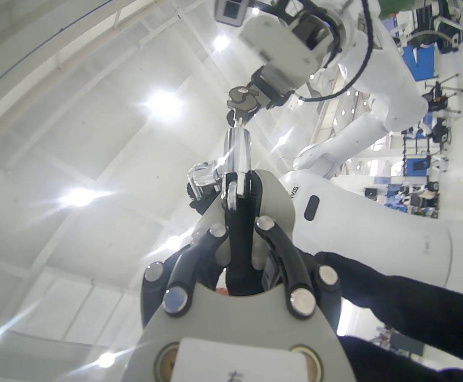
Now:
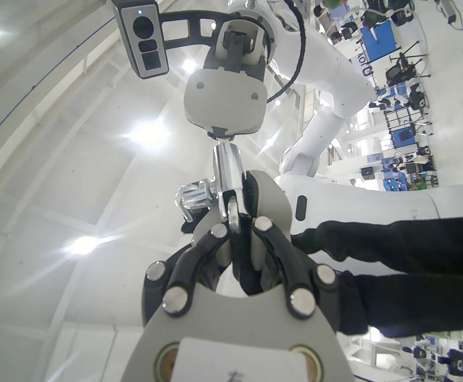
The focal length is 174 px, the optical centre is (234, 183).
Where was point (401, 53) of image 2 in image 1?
[437, 82]
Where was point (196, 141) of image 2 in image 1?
[210, 122]
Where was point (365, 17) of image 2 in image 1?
[413, 36]
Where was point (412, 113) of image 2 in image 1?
[432, 145]
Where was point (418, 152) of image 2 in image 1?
[426, 186]
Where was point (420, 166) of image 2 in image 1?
[424, 201]
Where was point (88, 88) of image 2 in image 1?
[114, 42]
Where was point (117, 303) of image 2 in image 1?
[100, 259]
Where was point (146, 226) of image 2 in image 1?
[143, 194]
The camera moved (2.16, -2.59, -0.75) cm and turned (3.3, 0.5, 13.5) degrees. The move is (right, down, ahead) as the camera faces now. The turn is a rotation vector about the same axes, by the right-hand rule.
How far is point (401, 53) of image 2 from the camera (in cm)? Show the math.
In image 1: (437, 82)
Lens distortion: too large to triangulate
Estimated depth ≈ 303.8 cm
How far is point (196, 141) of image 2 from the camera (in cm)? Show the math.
In image 1: (210, 122)
Lens distortion: small
With the camera's turn undone = (210, 122) rotated by (-3.3, -0.5, -13.5) degrees = (197, 140)
Parallax in x = 197 - 196 = 1 px, too small to triangulate
Estimated depth ≈ 415.6 cm
